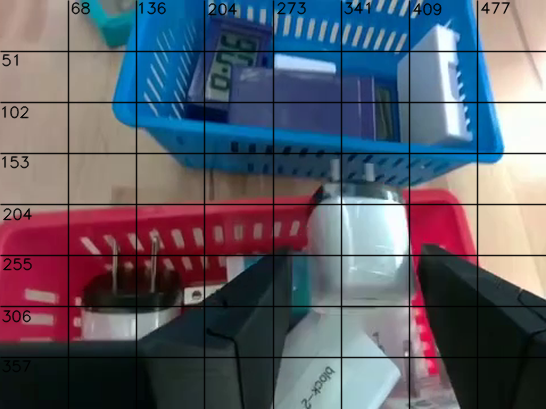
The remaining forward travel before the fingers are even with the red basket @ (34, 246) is 1.0 cm.
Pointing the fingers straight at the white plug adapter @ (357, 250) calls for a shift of 0.3 cm left and 0.9 cm up.
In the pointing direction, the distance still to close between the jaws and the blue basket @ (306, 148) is 4.9 cm.
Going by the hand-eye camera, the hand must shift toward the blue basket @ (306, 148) up.
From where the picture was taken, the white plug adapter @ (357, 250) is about 9.9 cm away.
